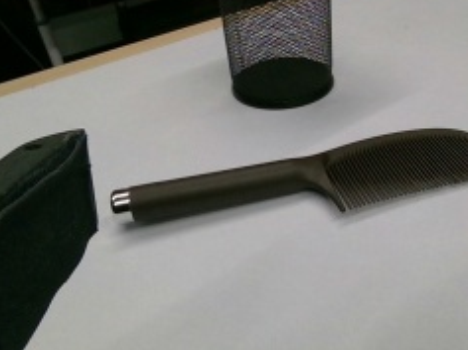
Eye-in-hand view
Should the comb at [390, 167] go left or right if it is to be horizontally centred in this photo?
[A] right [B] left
B
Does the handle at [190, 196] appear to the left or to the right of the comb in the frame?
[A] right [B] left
B
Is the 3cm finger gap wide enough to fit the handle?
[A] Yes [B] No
A
